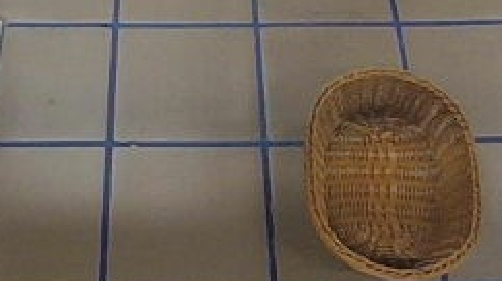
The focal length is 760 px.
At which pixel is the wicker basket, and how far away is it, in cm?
(393, 168), 113.6 cm
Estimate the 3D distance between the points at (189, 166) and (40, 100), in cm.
26.9
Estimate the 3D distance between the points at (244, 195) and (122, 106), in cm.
24.9
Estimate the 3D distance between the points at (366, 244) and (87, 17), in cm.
60.9
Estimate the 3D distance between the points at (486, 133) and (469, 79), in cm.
10.4
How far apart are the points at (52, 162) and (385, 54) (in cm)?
57.3
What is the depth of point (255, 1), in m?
1.329
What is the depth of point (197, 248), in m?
1.097
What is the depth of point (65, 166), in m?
1.162
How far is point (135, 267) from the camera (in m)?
1.082
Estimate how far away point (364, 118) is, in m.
1.184
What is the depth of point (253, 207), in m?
1.125
